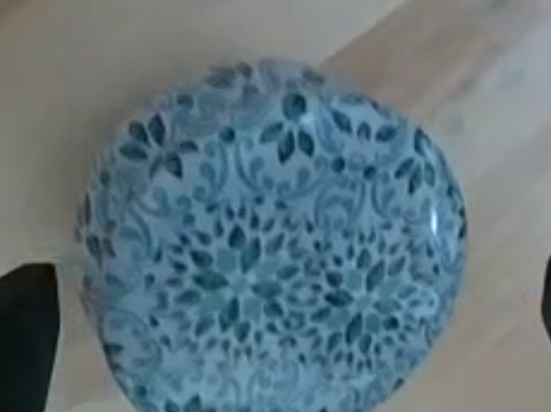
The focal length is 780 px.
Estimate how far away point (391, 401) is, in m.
0.18
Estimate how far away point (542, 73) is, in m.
0.17
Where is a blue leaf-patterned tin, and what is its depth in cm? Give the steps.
Position in the image: (271, 250)
Opposite edges: (98, 338), (447, 164)
Apparent span = sqrt((447 - 98)^2 + (338 - 164)^2) = 390 px
Physical span: about 6.1 cm
Depth = focal length * physical span / apparent span = 780 * 6.1 / 390 = 12.2 cm
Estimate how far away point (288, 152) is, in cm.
11.4
